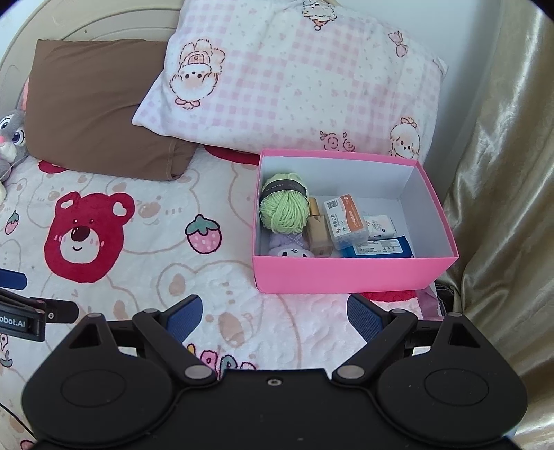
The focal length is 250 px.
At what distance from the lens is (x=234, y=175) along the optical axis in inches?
19.93

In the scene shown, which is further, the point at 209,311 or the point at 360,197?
the point at 360,197

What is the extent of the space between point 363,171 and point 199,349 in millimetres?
393

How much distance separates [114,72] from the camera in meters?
0.42

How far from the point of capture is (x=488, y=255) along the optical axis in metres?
0.51

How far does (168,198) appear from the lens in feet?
1.55

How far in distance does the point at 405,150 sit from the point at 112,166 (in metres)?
0.66

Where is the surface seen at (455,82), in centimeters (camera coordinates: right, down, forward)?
(57.7, -50.2, 55.1)

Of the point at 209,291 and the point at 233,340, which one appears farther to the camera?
the point at 209,291

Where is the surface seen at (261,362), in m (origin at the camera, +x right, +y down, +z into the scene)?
(-0.016, 0.163, 0.316)

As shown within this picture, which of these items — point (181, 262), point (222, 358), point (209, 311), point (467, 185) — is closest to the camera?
point (222, 358)

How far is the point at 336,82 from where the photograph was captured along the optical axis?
445 mm

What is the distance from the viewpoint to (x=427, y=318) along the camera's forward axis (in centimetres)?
34.7

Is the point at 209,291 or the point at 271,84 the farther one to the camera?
the point at 271,84

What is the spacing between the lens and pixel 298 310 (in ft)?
1.19

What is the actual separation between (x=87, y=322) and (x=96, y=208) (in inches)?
19.77

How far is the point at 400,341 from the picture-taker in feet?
0.23

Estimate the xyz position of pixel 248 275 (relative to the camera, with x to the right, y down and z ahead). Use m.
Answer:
(-0.038, 0.055, 0.393)

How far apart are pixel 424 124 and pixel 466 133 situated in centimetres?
39.1

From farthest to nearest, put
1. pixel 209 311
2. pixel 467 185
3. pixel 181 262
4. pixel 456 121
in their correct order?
pixel 456 121, pixel 467 185, pixel 181 262, pixel 209 311

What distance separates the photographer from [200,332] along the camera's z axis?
0.34 meters

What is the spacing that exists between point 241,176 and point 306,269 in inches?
10.84

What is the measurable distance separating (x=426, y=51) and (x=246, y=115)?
0.47 metres
